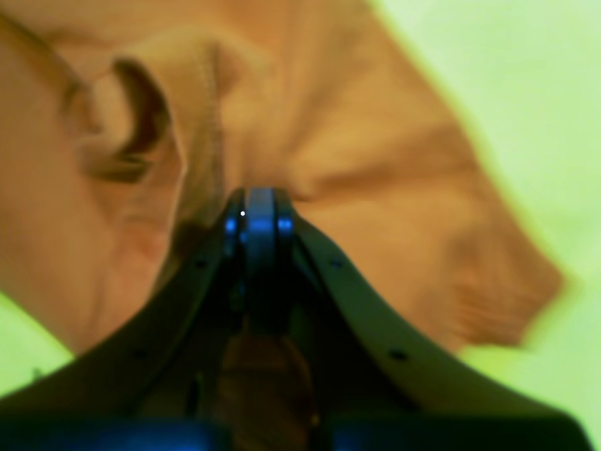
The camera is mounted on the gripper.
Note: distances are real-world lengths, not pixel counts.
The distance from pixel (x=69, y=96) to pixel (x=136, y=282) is 7.1 cm.
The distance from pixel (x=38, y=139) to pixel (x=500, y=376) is 23.9 cm.
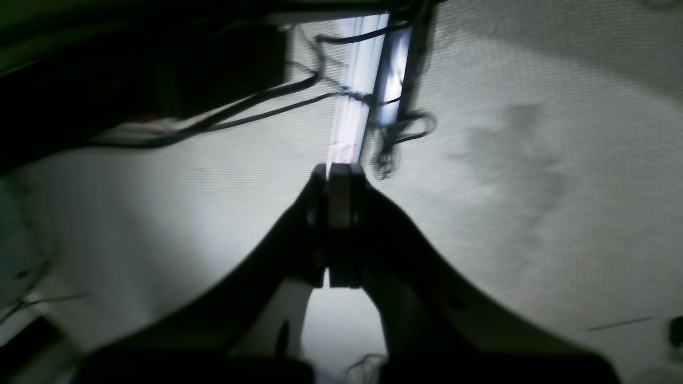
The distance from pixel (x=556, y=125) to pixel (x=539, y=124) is 0.6 cm.
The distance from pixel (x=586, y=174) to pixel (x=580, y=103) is 3.2 cm.
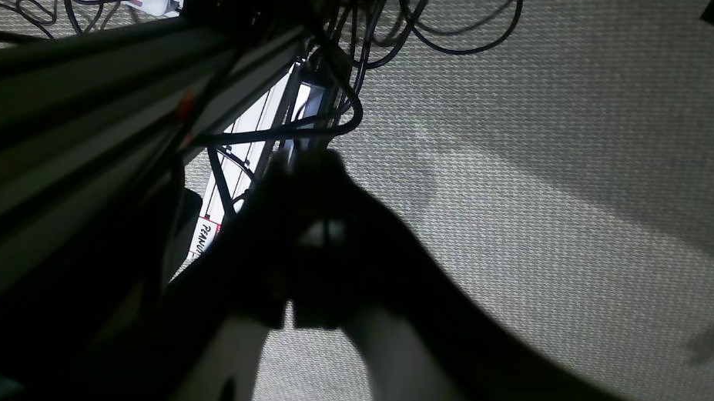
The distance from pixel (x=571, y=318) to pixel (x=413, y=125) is 43.0 cm.
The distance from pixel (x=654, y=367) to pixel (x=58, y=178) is 93.5 cm.
